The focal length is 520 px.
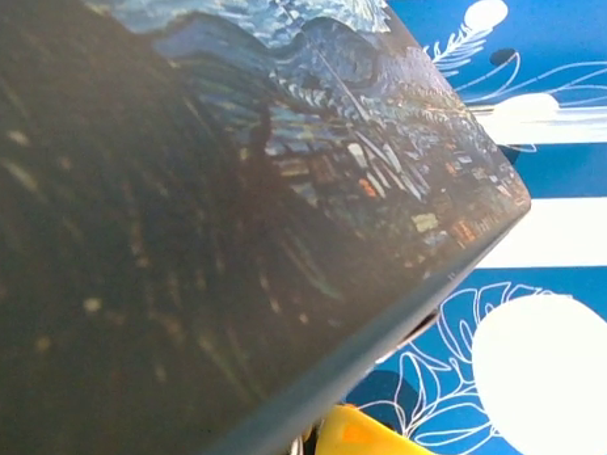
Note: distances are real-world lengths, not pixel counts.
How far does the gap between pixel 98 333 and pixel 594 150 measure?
964 millimetres

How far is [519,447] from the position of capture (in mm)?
710

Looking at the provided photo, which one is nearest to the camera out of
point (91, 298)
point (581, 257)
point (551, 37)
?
point (91, 298)

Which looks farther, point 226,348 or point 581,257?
point 581,257

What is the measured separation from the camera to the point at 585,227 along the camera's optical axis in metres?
0.820

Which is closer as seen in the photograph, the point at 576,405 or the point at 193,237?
the point at 193,237

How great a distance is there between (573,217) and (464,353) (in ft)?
0.932

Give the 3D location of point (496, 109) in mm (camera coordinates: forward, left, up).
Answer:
(852, -310, 190)

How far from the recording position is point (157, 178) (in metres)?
0.062

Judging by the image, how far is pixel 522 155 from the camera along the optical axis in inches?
34.18

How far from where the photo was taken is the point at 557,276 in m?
0.796

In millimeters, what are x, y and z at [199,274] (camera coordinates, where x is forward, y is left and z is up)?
(60, 12, -6)

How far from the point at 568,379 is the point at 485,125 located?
41.2 cm

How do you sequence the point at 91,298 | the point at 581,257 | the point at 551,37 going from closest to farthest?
the point at 91,298
the point at 551,37
the point at 581,257

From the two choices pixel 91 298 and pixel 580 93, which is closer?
pixel 91 298

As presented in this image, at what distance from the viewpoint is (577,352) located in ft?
2.477

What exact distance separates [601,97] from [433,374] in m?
0.507

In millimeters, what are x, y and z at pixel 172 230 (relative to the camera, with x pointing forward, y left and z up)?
(60, 15, 0)

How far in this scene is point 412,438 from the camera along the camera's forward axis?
71.7 cm

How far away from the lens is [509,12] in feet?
2.148

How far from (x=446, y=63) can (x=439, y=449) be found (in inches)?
21.26

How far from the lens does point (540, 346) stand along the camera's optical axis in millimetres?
759

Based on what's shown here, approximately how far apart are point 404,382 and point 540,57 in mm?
496
